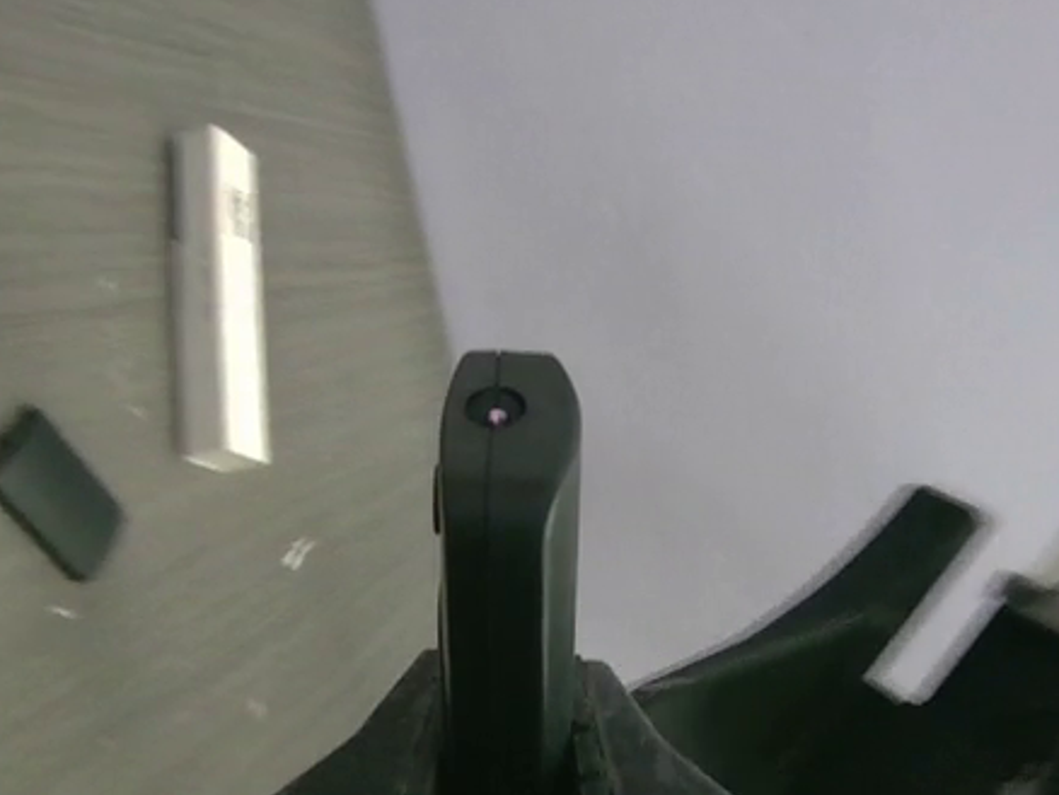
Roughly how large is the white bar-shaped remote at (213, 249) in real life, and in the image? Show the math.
Real size ~ 15.6 cm
Opposite edges: (208, 126), (224, 469)
Size in pixels = sqrt((224 - 208)**2 + (469 - 126)**2) = 343 px
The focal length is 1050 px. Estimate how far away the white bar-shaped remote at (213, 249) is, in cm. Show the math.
Depth = focal length * real size / size in pixels = 1050 * 15.6 / 343 = 47.8 cm
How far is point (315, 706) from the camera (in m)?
0.526
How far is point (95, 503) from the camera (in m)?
0.390
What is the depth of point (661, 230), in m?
0.742
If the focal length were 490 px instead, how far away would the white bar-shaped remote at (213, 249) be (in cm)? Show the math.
Depth = focal length * real size / size in pixels = 490 * 15.6 / 343 = 22.3 cm
